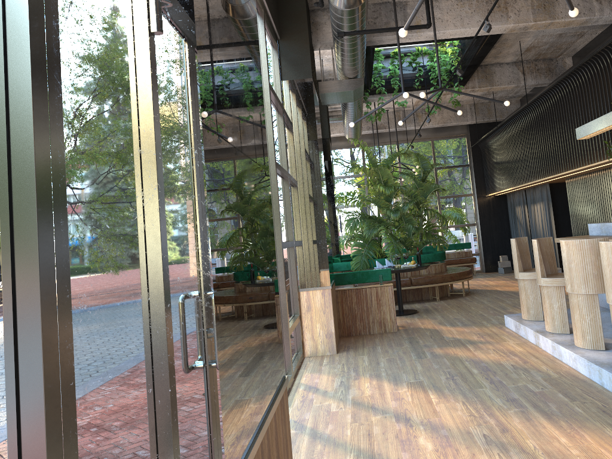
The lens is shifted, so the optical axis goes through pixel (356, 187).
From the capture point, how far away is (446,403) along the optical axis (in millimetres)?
4061

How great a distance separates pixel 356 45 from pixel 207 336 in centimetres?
526

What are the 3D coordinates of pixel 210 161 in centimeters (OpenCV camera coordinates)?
(-38, -7, 137)

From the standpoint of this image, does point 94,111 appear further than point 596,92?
No

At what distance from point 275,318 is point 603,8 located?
695 centimetres

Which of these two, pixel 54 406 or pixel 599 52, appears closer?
pixel 54 406

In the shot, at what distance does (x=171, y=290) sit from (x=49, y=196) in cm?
38

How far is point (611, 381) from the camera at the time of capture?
3.96 meters

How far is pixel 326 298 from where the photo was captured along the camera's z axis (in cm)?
618

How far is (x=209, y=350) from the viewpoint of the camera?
1.28 m

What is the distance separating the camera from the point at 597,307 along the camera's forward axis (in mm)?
4641

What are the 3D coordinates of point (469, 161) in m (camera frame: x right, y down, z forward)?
(3.10, -0.70, 14.58)

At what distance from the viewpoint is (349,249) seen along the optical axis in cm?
1442

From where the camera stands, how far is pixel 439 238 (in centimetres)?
1072

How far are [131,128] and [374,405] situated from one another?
3.48 meters

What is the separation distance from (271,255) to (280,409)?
0.60m

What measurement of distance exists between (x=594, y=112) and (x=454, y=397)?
5251 mm

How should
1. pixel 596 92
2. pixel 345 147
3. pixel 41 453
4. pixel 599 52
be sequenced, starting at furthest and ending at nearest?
pixel 345 147 > pixel 596 92 > pixel 599 52 > pixel 41 453

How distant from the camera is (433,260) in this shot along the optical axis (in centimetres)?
1016

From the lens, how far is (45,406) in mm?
1203

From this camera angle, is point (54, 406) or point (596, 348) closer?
point (54, 406)

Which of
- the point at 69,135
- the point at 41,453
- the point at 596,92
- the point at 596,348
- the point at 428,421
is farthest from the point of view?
the point at 596,92

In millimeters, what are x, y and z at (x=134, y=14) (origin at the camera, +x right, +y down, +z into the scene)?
(-566, -441, 1352)
